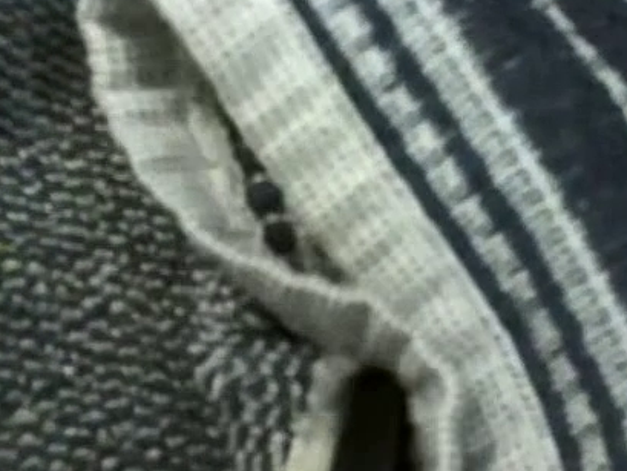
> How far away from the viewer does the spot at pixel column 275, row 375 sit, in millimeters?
159 millimeters.
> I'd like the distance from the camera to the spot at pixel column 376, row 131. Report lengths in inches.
Looks like 6 inches.
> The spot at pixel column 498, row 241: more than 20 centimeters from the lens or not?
No
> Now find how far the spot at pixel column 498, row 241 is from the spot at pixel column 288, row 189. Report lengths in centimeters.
That's roughly 3 centimeters.
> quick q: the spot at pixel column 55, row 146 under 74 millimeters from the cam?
No
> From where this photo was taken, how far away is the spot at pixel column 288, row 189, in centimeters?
The depth is 15 centimeters.
